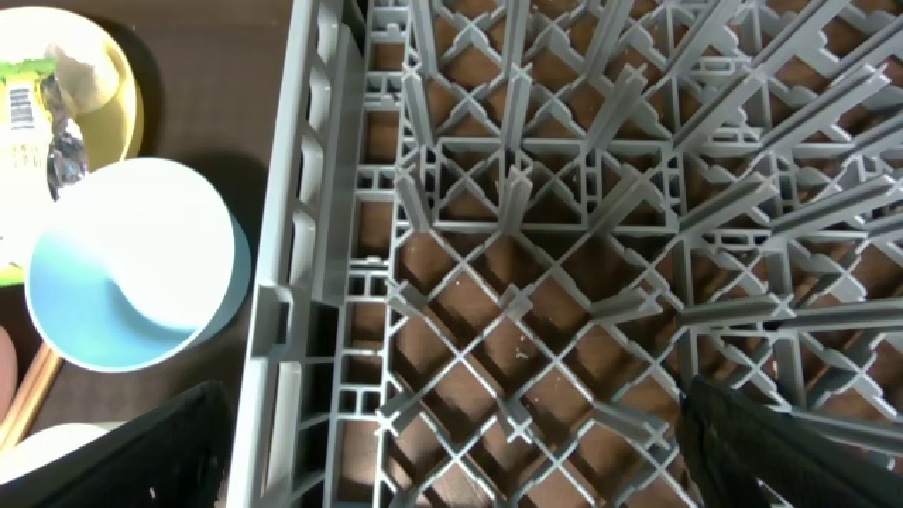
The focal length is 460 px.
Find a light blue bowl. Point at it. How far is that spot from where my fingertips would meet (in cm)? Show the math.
Where the fingertips would meet: pixel (446, 420), depth: about 9.5 cm
Light blue bowl: pixel (127, 261), depth: about 29.2 cm
Forward = object depth - fingertip depth = 29.2 - 9.5 = 19.7 cm
Right of the fingertips: about -20.5 cm
Down from the fingertips: about -2.8 cm
Total distance = sqrt(forward^2 + right^2 + down^2) = sqrt(19.7^2 + (-20.5)^2 + (-2.8)^2) = 28.6 cm
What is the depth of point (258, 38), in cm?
33.0
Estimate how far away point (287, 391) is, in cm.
21.4
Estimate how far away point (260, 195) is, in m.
0.304
